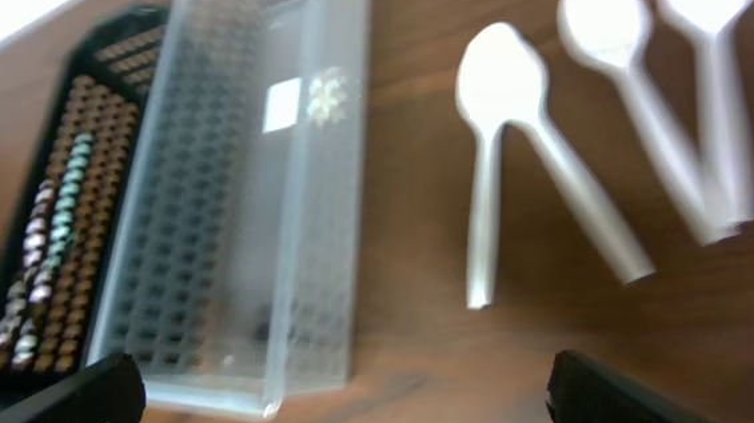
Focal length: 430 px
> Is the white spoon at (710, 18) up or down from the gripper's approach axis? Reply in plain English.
To aim directly at the white spoon at (710, 18), the end effector must shift, in its own frame, up.
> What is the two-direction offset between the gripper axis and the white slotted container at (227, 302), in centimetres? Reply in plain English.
In the tool frame, pointing the fingers straight at the white slotted container at (227, 302) calls for a shift of 8.0 cm left and 10.4 cm down.
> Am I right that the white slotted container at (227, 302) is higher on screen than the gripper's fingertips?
Yes.
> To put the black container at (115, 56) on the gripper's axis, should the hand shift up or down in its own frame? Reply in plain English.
In the end effector's frame, pointing straight at the black container at (115, 56) requires the gripper to move up.
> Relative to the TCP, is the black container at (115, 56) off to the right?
No
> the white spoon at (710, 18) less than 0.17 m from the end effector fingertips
No
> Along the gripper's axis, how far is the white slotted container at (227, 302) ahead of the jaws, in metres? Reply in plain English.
Moving straight along its axis, the tool tip reaches the level of the white slotted container at (227, 302) after 0.186 m.
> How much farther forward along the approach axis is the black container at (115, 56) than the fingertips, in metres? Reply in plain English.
Projected onto the approach axis, the distance from the fingertips to the black container at (115, 56) comes to 0.317 m.
